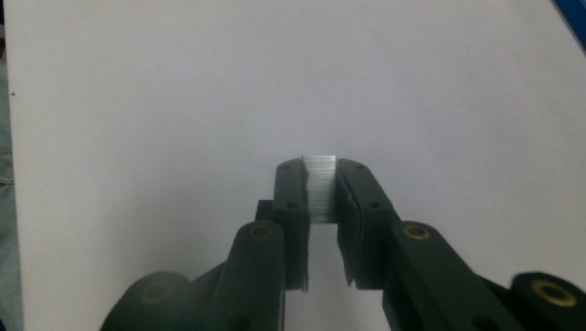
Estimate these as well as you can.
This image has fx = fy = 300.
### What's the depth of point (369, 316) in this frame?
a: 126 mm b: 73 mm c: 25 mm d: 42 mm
a: 126 mm

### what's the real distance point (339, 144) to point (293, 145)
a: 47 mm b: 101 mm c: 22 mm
c: 22 mm

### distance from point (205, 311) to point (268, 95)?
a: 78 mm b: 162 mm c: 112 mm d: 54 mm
c: 112 mm

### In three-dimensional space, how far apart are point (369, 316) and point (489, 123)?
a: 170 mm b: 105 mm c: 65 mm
b: 105 mm

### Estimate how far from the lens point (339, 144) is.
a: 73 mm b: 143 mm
b: 143 mm

